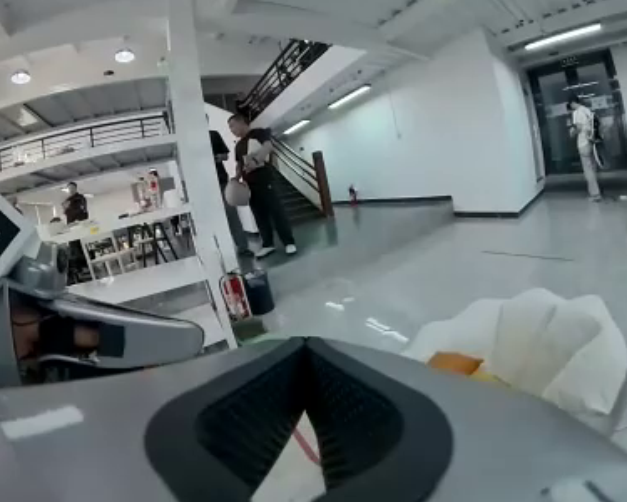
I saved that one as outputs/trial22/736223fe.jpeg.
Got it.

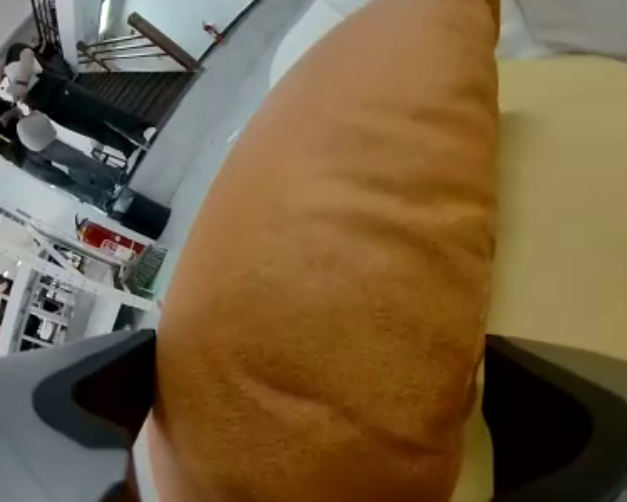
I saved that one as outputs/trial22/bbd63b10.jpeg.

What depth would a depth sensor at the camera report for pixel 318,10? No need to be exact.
0.2 meters.
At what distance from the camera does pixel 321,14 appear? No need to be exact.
0.2 meters.
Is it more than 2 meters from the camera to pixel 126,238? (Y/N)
N.
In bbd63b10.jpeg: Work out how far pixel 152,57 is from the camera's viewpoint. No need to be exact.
2.8 meters.
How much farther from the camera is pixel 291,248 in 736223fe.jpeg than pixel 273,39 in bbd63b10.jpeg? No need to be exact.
1.0 meters.
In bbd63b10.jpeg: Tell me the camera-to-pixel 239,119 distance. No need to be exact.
1.3 meters.
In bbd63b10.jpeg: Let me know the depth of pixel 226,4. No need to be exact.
2.6 meters.
